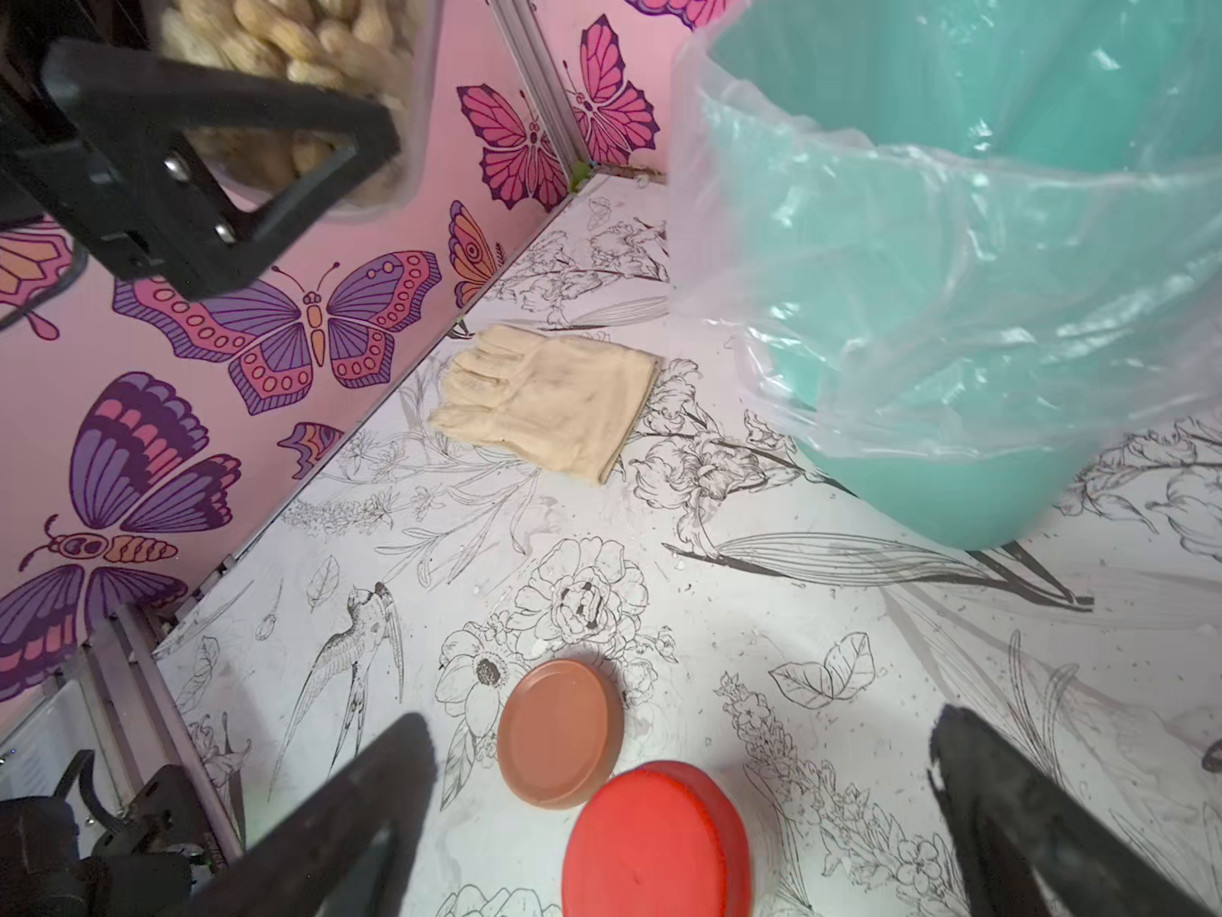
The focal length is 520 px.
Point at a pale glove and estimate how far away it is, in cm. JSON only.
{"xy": [539, 396], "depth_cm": 50.5}
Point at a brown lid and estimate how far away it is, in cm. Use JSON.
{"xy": [560, 737], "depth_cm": 33.2}
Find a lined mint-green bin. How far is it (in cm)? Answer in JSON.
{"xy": [1028, 221], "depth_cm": 13.2}
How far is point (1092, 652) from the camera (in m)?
0.29
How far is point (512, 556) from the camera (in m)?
0.43
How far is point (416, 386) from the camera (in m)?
0.58
